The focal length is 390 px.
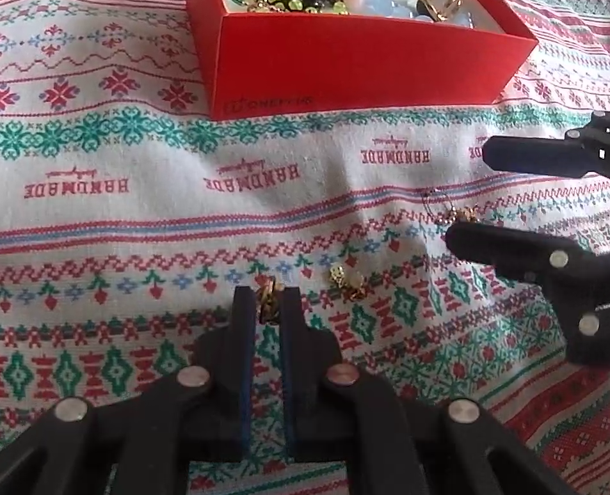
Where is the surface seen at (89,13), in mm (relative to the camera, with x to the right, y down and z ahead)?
(-106, -115, 149)

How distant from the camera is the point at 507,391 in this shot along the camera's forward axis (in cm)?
14.3

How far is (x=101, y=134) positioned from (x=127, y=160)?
16 mm

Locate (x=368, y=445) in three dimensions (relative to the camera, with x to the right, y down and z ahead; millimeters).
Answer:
(12, 36, 64)

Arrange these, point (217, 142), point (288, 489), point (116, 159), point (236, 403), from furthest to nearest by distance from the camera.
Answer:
point (217, 142) → point (116, 159) → point (288, 489) → point (236, 403)

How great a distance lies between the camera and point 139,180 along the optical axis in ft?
0.447

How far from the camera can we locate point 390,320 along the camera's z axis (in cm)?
14.9

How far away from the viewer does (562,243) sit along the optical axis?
119 millimetres

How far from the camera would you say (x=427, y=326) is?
147 millimetres

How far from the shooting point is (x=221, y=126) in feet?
0.534

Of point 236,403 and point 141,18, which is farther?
point 141,18

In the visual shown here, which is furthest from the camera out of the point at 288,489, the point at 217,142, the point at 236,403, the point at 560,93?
the point at 560,93

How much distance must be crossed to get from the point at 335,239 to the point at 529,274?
7.8 centimetres

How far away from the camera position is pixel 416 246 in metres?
0.163

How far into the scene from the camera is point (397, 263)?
0.518ft

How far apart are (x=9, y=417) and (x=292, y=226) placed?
0.420 feet

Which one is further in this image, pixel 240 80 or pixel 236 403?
pixel 240 80

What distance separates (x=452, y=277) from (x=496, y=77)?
125 mm

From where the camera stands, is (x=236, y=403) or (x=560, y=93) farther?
(x=560, y=93)

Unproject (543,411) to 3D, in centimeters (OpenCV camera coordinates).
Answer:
(10.9, 7.7, 14.5)

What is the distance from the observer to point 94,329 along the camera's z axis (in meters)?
0.115

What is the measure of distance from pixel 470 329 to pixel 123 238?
0.452ft

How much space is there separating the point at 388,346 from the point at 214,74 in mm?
125
